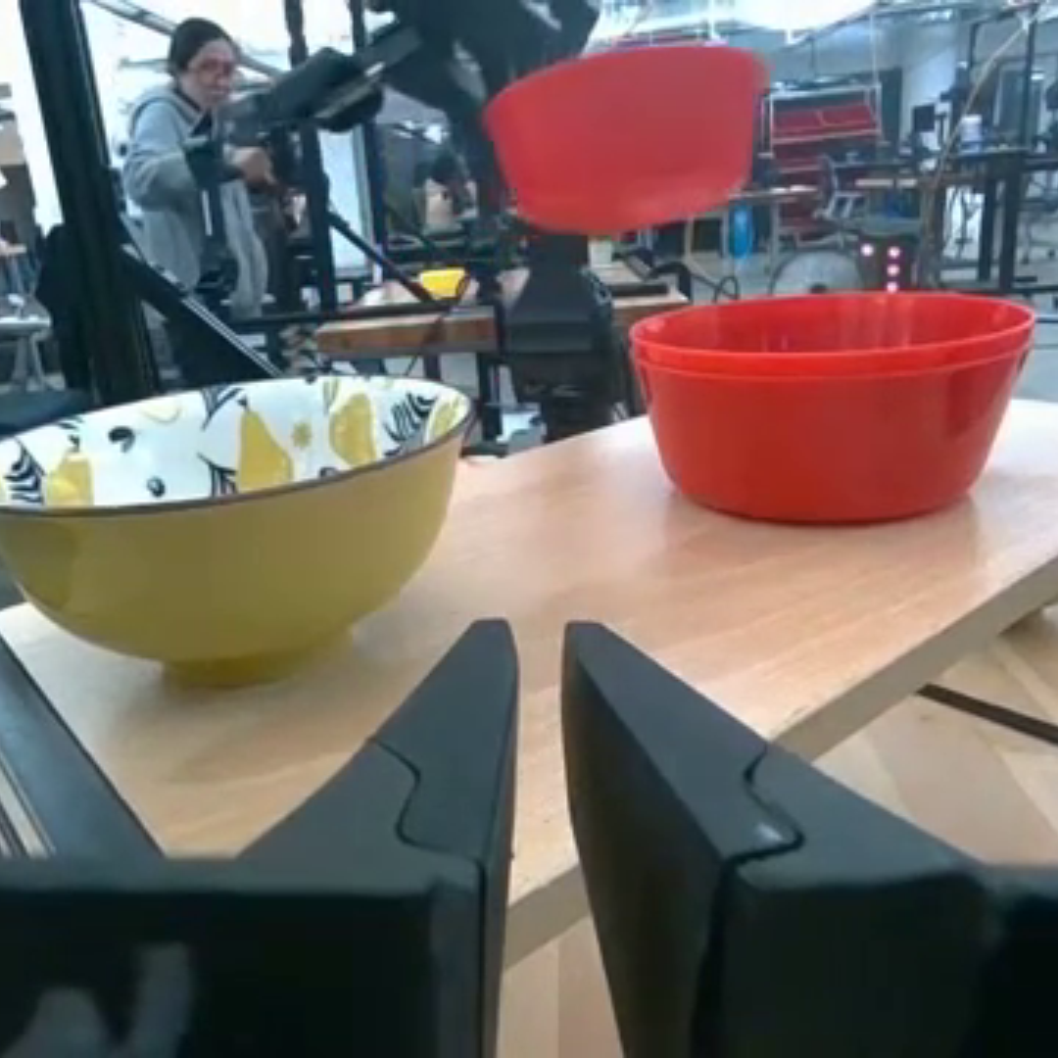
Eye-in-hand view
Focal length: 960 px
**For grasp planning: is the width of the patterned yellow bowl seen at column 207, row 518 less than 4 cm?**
No

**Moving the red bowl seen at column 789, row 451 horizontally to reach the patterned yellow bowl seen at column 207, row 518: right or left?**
Left

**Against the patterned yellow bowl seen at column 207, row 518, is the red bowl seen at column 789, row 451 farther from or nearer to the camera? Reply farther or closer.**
Farther

